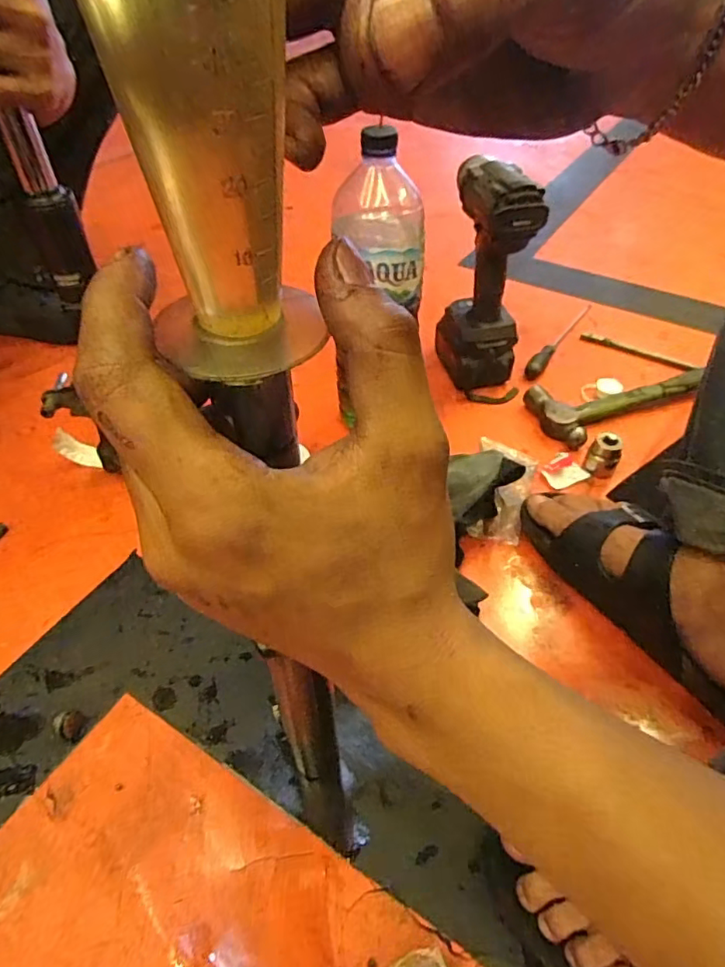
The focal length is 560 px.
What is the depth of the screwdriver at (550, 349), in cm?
80.6
